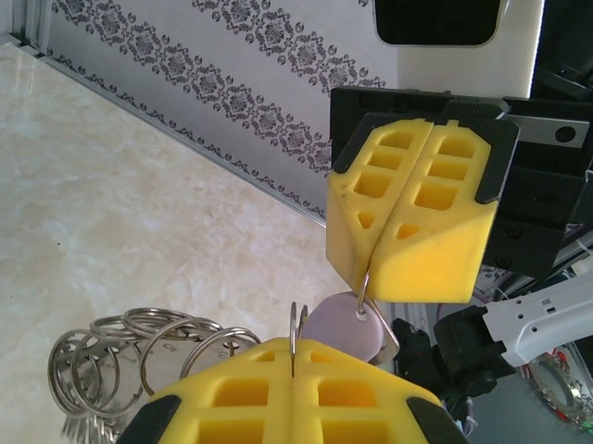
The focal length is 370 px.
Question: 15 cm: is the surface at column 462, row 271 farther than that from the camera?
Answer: no

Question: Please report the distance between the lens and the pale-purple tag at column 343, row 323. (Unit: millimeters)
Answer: Roughly 107 mm from the viewpoint.

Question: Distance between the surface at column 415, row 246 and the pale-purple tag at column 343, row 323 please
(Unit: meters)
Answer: Looks like 0.031 m.

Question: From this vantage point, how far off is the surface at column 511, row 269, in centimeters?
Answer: I'd estimate 15.2 cm.

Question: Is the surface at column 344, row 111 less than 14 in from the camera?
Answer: yes

